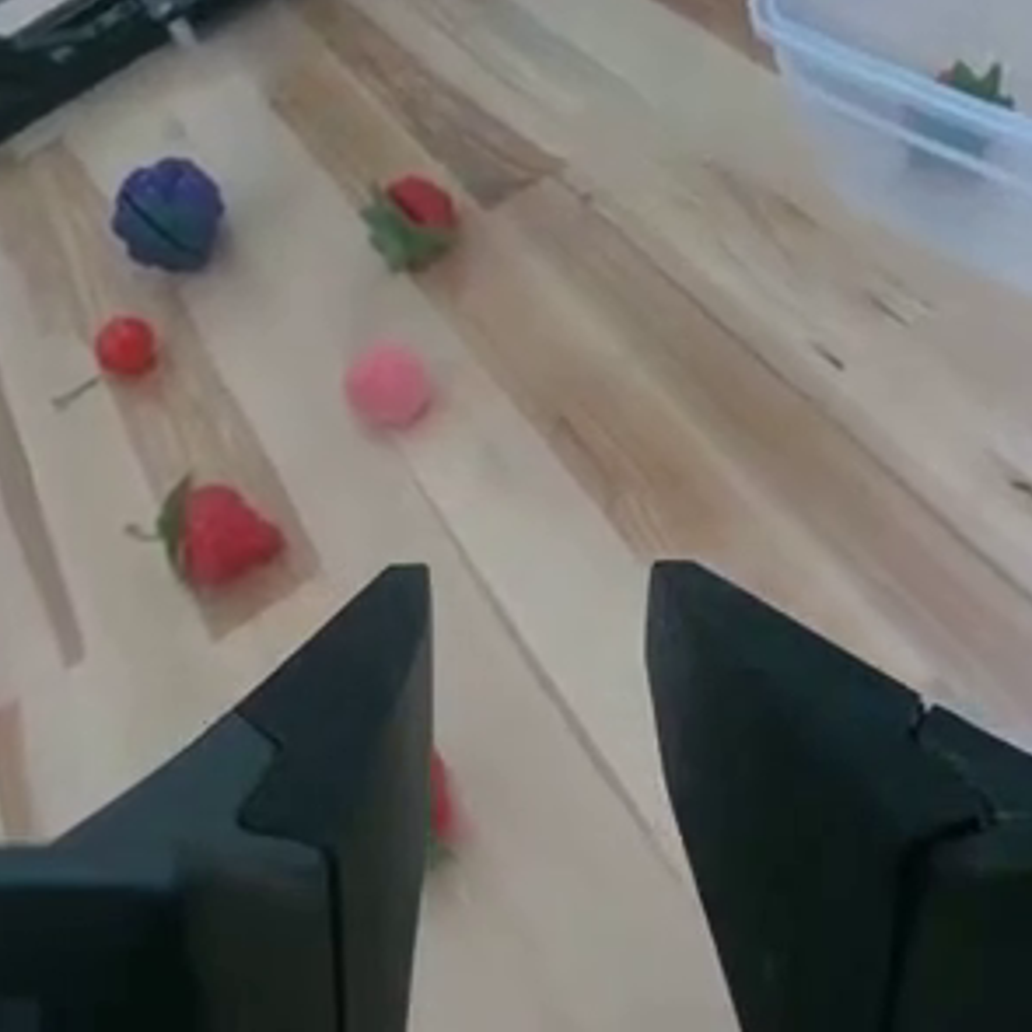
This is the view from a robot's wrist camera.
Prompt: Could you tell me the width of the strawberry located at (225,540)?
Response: Just about 3.9 cm.

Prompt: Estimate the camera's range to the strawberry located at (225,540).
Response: It's 39.4 cm away.

